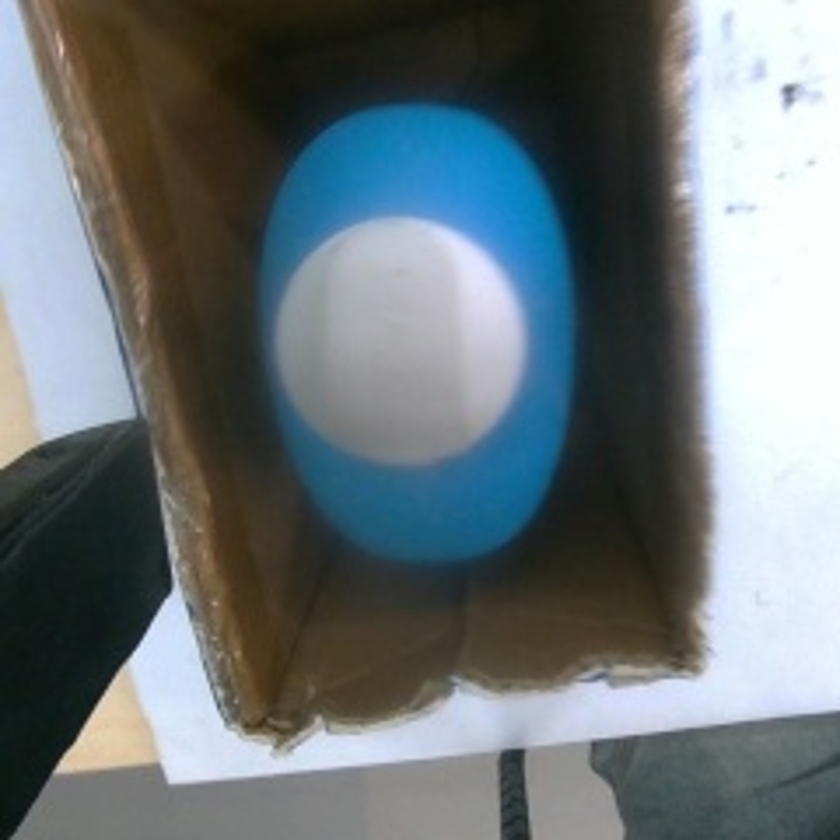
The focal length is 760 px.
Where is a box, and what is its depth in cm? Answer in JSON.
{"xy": [197, 85], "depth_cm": 17.3}
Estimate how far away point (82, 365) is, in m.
0.306
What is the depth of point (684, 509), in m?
0.140
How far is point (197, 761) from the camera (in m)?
0.350
